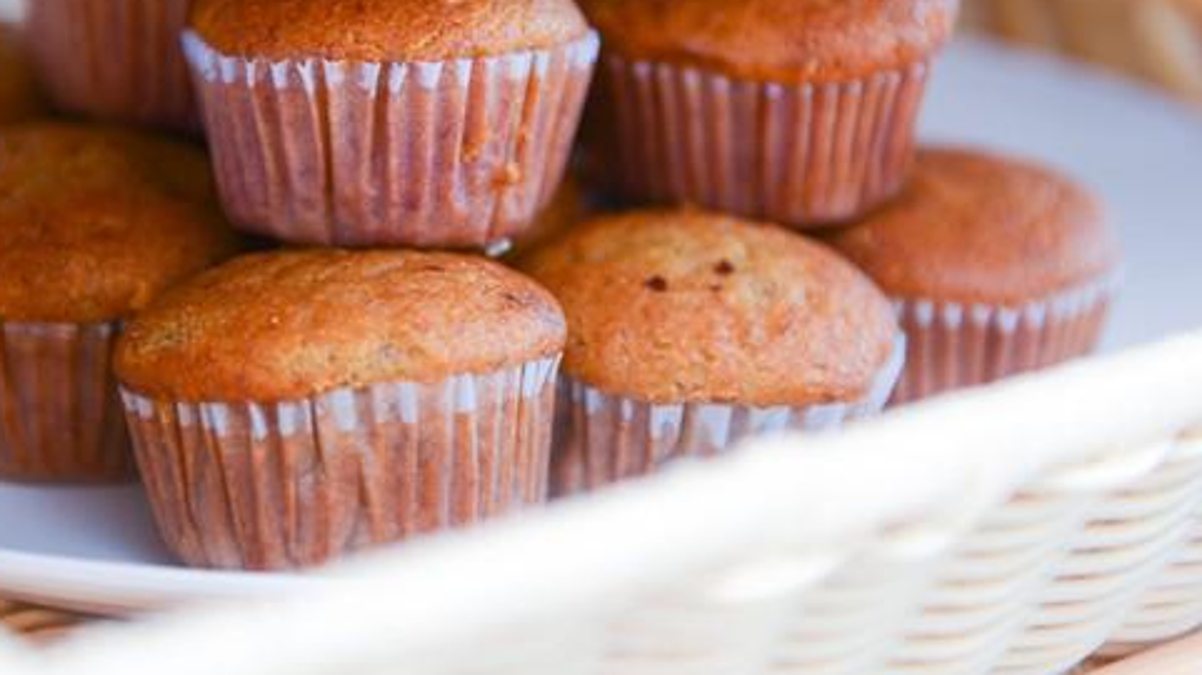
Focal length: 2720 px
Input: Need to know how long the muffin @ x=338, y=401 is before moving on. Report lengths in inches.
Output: Roughly 3 inches at its longest.
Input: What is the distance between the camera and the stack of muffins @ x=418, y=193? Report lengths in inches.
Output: Its depth is about 18 inches.
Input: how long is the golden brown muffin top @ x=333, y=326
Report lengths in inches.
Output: Somewhere around 3 inches.
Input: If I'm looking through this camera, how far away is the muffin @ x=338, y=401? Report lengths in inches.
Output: Approximately 16 inches.
